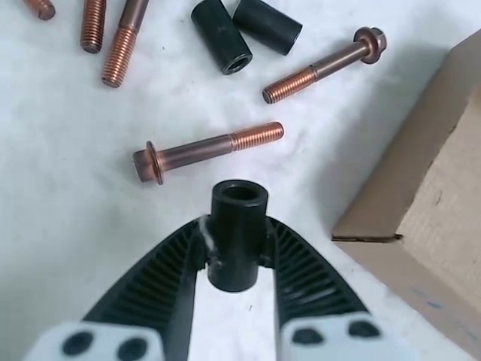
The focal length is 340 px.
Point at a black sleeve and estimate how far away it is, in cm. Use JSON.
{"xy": [239, 214], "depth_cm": 10.9}
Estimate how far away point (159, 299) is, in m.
0.090
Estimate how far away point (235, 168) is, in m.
0.174
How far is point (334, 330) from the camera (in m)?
0.078
